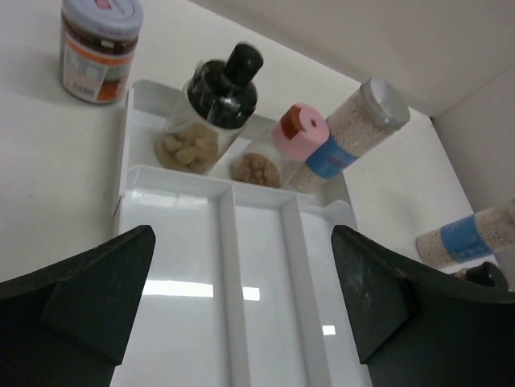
L/R of the black-capped w.r.t. gripper ... left
lateral correction for the jar ... left
TCP lateral offset to the blue-labelled bottle ... right: 303 mm
remaining stroke from the jaw tips to the blue-labelled bottle ... 139 mm
